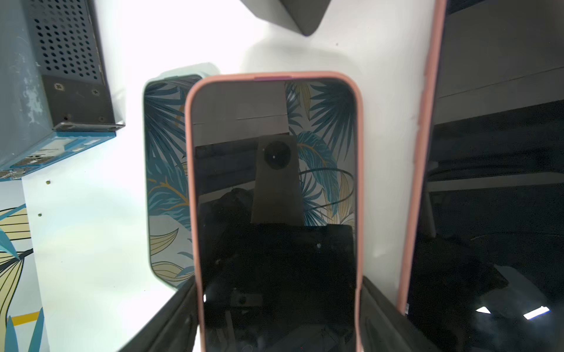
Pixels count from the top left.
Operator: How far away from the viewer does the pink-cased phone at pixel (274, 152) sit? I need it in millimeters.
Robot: The depth is 85 mm.
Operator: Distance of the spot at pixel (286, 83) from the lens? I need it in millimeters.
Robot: Depth: 83 mm.
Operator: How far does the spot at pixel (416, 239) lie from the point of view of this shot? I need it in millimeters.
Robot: Close to 83 mm.
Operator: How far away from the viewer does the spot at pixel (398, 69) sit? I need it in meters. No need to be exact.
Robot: 0.08 m, roughly.
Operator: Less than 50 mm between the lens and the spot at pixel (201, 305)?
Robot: No
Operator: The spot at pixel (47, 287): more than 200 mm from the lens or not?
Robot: Yes
